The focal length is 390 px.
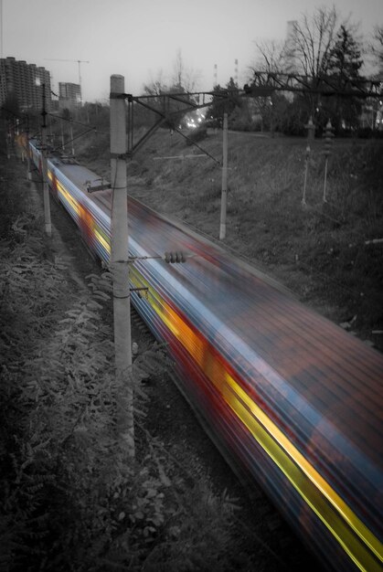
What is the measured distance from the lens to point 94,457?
4238mm

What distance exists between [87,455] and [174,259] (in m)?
3.53

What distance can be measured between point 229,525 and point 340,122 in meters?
34.6

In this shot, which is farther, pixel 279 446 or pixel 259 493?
pixel 259 493

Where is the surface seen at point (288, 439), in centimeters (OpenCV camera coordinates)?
(118, 187, 479)

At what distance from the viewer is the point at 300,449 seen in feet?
15.1

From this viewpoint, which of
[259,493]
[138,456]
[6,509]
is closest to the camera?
[6,509]

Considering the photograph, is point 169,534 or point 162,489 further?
point 162,489

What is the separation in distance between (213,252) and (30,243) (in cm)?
438

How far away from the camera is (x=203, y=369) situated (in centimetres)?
700

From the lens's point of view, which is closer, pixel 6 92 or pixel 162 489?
pixel 162 489

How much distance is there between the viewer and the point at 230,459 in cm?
665

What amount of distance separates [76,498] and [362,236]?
15.3 meters

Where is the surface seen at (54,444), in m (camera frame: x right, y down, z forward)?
(-1.43, 1.65, 4.10)

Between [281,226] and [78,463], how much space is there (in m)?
17.3

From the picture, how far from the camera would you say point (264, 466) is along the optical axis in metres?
5.31

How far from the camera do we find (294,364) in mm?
5555

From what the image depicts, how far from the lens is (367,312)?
39.7 ft

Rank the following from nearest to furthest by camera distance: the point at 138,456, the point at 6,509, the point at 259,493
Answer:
the point at 6,509 → the point at 259,493 → the point at 138,456

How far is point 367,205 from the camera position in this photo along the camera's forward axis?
1811cm

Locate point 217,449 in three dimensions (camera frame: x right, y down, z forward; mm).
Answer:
(474, 3024, 7301)

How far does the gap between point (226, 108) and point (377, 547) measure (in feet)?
41.8

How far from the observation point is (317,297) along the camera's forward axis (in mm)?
14070
